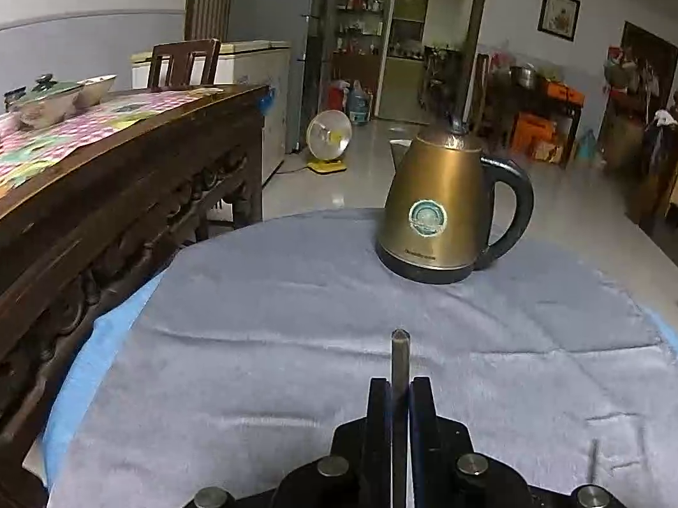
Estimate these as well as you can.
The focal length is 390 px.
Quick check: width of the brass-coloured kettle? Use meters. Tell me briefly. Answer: The brass-coloured kettle is approximately 0.212m in width.
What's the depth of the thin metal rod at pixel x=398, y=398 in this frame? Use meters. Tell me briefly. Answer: The distance between the lens and the thin metal rod at pixel x=398, y=398 is 0.121m.
